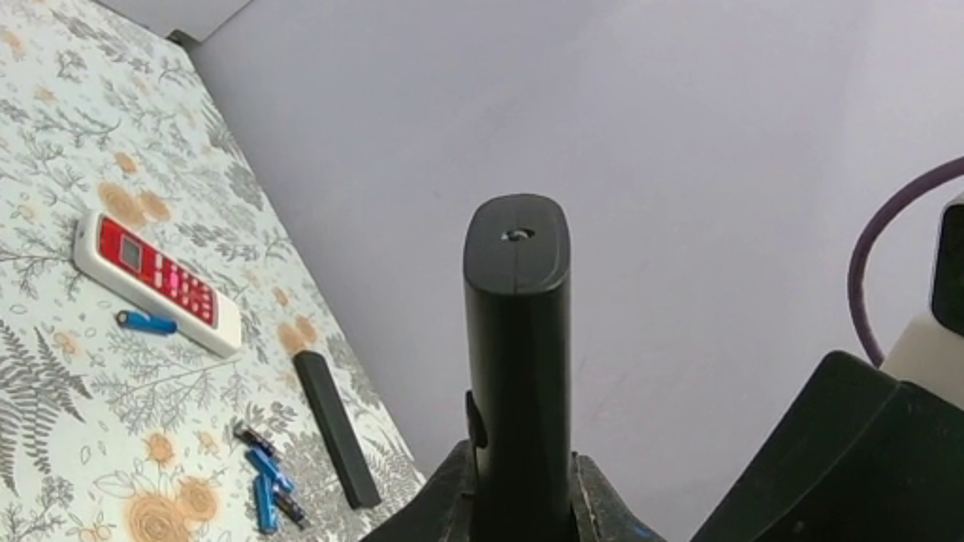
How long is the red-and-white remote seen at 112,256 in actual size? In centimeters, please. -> 13.1 cm
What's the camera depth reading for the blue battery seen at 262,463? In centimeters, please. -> 52.6 cm
